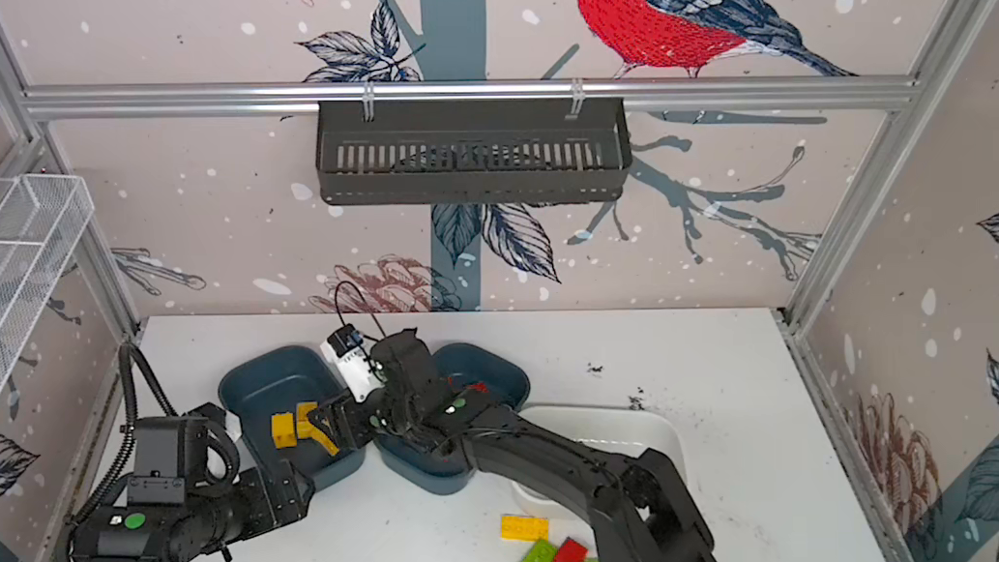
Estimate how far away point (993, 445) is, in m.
0.832
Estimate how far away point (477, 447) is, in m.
0.737
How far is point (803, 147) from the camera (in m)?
1.052
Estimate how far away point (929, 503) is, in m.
0.950
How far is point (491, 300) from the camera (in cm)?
128.2
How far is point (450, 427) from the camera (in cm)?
75.2
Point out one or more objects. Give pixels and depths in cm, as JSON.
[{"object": "black hanging wire basket", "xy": [368, 152], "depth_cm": 97.4}]
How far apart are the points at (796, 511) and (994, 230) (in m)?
0.425
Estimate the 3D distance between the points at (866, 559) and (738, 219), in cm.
55.2
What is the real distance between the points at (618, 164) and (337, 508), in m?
0.615
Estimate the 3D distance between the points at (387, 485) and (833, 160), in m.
0.833
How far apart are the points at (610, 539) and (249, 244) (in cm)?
81.1
